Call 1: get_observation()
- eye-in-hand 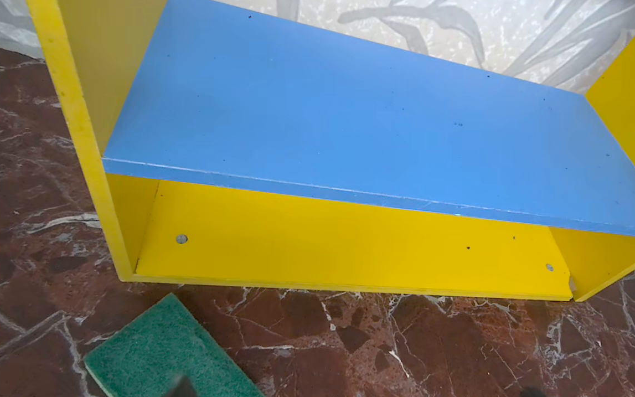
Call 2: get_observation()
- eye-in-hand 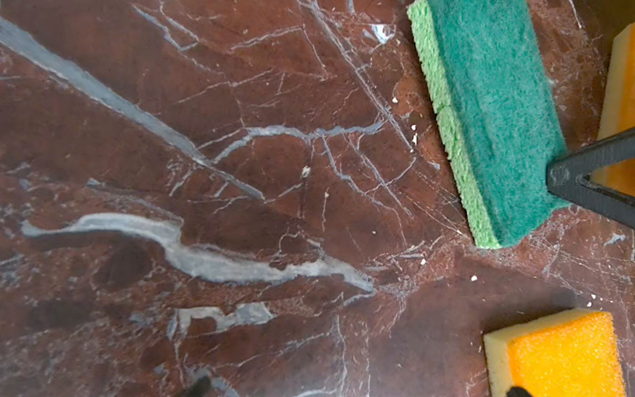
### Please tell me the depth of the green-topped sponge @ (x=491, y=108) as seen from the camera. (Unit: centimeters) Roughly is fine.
18

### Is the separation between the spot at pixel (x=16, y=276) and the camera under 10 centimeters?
nope

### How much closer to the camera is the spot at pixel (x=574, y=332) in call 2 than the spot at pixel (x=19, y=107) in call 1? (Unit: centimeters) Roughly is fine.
25

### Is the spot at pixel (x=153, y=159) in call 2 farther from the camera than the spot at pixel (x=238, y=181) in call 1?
nope

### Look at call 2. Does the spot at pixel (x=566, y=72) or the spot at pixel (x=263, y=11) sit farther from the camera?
spot at pixel (x=566, y=72)

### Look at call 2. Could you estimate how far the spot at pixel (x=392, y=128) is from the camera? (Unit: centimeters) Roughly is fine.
18

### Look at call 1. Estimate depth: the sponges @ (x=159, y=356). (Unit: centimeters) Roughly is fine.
29

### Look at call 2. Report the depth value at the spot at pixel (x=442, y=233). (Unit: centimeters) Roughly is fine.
18

